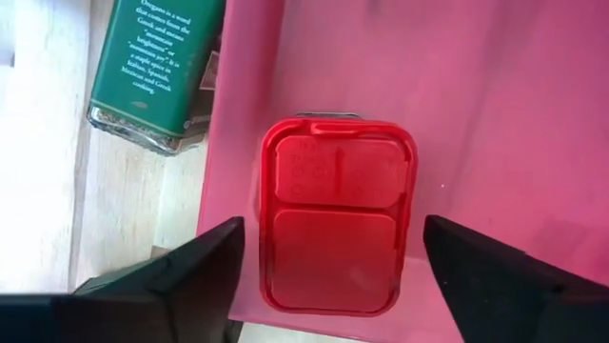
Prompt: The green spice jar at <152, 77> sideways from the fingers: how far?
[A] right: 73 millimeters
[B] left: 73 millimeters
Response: [B]

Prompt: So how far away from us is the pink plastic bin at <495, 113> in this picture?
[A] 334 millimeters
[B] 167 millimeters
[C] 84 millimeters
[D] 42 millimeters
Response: [B]

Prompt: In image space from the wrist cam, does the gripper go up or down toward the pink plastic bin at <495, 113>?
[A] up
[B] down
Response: [A]

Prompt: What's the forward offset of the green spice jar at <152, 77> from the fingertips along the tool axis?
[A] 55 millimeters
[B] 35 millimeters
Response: [B]

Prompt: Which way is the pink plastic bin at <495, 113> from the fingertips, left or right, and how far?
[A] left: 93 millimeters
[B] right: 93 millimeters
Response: [B]

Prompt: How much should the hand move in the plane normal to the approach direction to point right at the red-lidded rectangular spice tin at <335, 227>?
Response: left: 1 millimeter, then up: 7 millimeters

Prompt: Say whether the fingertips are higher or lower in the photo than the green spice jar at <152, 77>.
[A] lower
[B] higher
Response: [A]

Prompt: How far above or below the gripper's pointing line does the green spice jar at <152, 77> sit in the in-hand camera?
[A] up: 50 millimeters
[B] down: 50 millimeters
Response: [A]

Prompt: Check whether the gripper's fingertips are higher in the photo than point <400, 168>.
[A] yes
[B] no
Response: [B]

